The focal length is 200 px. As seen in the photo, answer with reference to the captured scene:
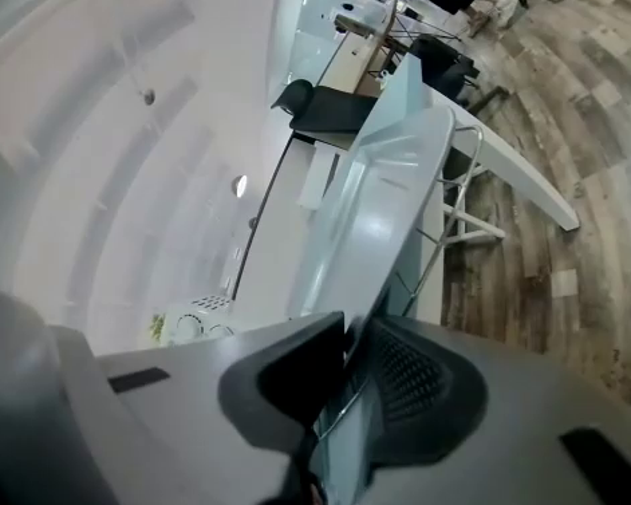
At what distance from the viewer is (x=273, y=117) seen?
354.9 cm

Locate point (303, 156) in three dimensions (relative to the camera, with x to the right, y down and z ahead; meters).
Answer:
(-0.080, -0.516, 1.027)

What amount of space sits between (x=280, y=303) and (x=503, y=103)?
5.019 ft

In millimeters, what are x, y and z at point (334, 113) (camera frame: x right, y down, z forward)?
(70, -709, 886)

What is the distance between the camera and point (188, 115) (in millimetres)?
3090

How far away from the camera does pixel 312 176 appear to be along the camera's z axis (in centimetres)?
92.3

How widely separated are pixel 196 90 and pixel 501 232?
483.5cm

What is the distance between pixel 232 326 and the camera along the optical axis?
1.272 ft

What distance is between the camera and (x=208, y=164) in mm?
4209

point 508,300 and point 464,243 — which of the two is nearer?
point 508,300

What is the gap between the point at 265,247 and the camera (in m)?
0.933

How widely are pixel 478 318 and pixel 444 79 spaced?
1.027 metres

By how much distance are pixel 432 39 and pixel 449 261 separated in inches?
42.03

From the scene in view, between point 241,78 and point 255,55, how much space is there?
523mm

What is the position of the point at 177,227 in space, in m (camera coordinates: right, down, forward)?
(-2.868, -0.430, 3.944)

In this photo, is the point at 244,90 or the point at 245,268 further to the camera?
the point at 244,90

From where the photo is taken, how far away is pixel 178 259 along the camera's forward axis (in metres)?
4.215

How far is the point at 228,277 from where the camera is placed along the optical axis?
5.830 meters

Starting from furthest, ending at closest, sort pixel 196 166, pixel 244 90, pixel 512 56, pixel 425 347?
1. pixel 196 166
2. pixel 244 90
3. pixel 512 56
4. pixel 425 347

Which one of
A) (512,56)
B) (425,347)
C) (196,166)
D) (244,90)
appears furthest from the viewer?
(196,166)

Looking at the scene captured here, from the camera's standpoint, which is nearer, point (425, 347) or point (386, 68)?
point (425, 347)

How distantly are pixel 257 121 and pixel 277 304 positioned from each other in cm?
396.9

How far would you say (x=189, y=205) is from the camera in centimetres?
411.3
